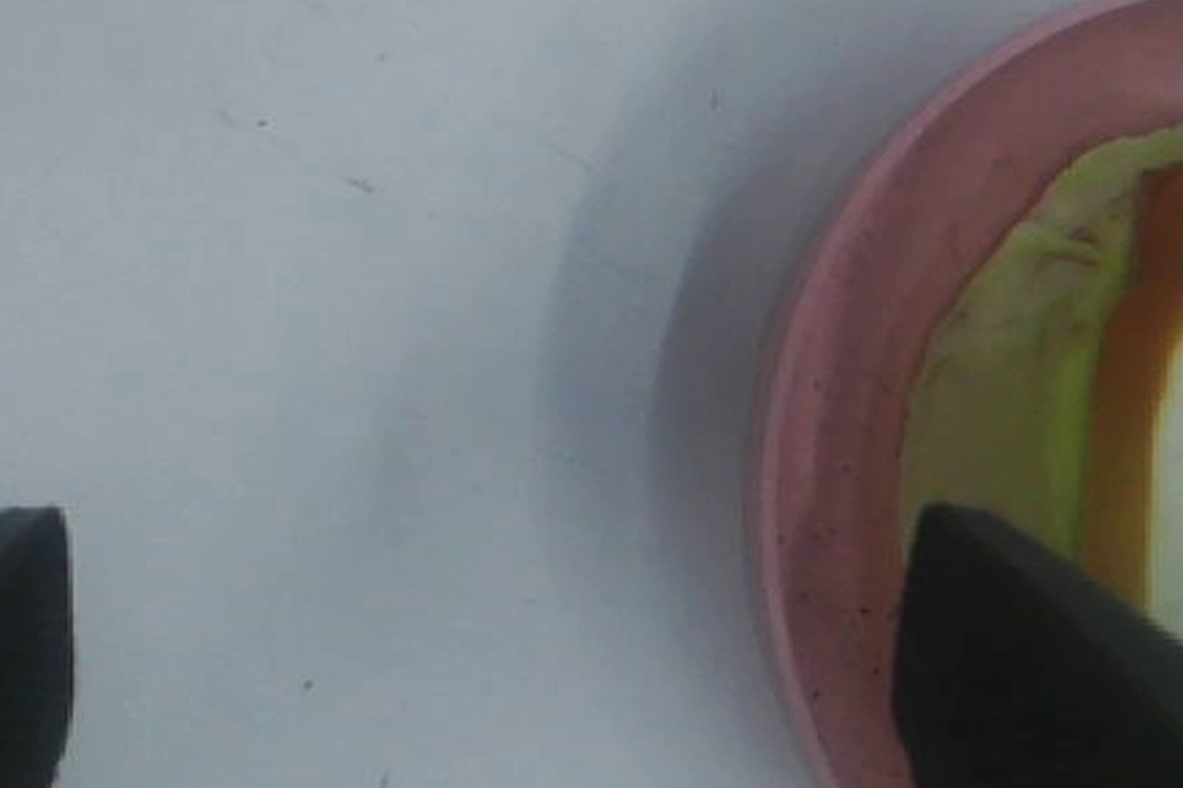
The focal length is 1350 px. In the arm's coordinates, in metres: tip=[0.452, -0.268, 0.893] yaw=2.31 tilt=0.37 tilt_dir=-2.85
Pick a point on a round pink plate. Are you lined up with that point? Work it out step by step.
Round pink plate: pixel (1176, 50)
Where the gripper would land: (346, 391)
Error right in the image ≈ 0.164 m
Error up in the image ≈ 0.068 m
Image right, in the arm's axes = (cos(yaw), sin(yaw)) = (cos(2.31), sin(2.31)) = (-0.674, 0.739)
Image up, in the arm's axes = (-sin(yaw), cos(yaw)) = (-0.739, -0.674)
Move = error right × image right + error up × image up = 0.164 × (-0.674, 0.739) + 0.068 × (-0.739, -0.674) = (-0.161, 0.075) m
Goal = tip + move = (0.452, -0.268) + (-0.161, 0.075) = (0.291, -0.193) m
Length of the move = √((-0.161)² + 0.075²) = 0.178 m
Lined up (within 0.02 m)? 0.178 ≥ 0.02, so no
